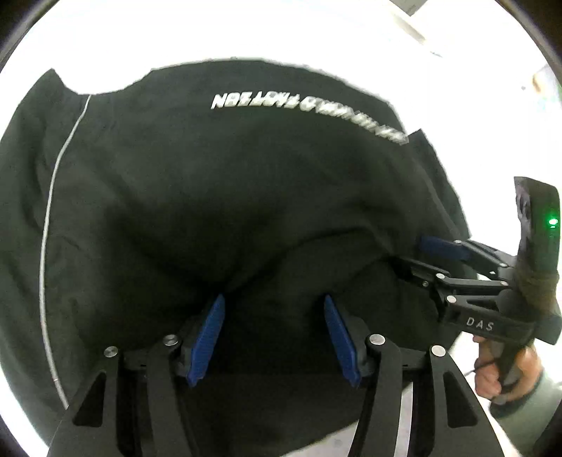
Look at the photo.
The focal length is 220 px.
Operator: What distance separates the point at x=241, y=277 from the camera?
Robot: 13 centimeters
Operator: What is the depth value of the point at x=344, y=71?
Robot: 33 centimeters
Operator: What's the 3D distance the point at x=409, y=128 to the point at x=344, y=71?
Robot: 18 centimeters
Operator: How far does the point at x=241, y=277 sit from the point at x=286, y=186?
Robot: 6 centimeters
